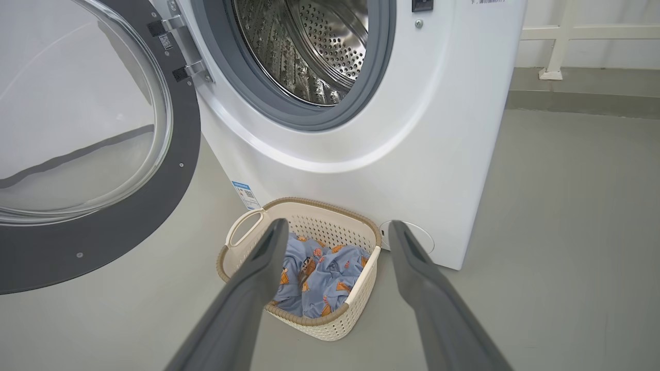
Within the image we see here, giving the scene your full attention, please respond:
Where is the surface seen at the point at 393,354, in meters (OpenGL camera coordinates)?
(0.104, -0.273, -0.410)

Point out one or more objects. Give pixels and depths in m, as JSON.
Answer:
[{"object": "white rail", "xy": [556, 52], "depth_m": 0.806}, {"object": "basket", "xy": [307, 323], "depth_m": 0.348}, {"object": "blue label sticker", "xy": [243, 191], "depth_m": 0.679}]

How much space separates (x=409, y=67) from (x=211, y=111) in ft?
1.292

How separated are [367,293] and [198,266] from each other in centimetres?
44.3

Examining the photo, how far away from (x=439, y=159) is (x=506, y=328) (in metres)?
0.307

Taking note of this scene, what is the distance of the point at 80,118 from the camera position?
375 millimetres

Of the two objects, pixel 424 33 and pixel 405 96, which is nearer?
pixel 424 33

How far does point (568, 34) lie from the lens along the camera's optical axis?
2.515 ft

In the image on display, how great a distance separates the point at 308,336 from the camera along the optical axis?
460 mm

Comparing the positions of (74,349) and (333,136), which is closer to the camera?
(333,136)

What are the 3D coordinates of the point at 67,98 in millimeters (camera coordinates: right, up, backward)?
(-387, 132, -356)

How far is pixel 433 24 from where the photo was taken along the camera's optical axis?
258mm

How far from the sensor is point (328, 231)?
1.823ft

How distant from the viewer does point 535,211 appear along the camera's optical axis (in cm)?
56.5

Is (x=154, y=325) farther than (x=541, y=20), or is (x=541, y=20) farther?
(x=541, y=20)

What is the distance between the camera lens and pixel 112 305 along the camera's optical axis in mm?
598

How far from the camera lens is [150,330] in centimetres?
53.1

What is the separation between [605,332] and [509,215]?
0.259 metres
